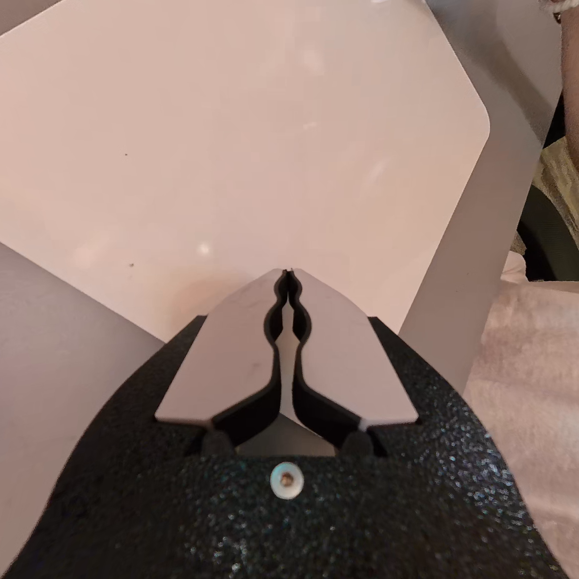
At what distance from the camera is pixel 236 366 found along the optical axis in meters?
0.076

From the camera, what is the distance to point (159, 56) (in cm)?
12.6

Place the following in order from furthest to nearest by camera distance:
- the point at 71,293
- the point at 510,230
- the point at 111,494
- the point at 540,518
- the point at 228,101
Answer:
the point at 510,230 → the point at 540,518 → the point at 228,101 → the point at 71,293 → the point at 111,494

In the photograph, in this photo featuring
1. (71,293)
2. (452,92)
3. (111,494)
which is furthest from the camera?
(452,92)

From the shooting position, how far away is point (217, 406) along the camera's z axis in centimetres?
6.5

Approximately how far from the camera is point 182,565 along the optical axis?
3.9cm

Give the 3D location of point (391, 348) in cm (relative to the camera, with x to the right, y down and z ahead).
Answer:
(3.1, 1.8, 8.2)

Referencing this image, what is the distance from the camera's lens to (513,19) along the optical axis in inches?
11.73

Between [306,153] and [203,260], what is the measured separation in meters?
0.090

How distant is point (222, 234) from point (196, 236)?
0.013 metres

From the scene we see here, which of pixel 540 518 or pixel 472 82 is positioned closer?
pixel 540 518

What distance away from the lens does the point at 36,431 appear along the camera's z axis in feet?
0.318

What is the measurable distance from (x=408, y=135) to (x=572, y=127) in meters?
0.215

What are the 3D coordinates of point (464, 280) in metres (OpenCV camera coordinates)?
(0.147, -0.008, 0.228)

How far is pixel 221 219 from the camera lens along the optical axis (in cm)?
13.4

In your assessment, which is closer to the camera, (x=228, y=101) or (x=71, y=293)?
(x=71, y=293)

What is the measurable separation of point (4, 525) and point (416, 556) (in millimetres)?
134

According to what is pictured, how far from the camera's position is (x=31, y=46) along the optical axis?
0.105 metres

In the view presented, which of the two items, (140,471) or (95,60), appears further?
(95,60)

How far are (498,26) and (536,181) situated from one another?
8.296ft

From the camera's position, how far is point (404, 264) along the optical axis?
0.194m

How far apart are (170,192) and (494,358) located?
29.3 cm

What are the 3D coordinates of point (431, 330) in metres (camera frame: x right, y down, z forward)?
(0.107, 0.031, 0.204)
